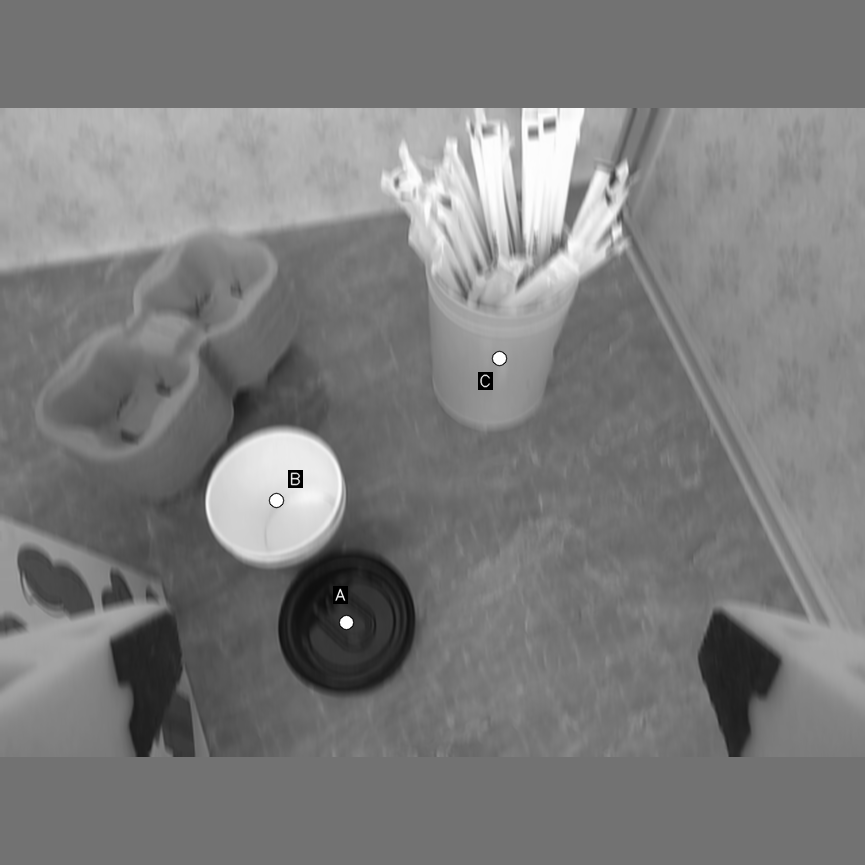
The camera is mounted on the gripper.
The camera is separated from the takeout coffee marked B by 416 mm.
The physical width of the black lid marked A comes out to 90 mm.
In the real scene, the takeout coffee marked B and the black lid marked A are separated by 113 mm, point to point.
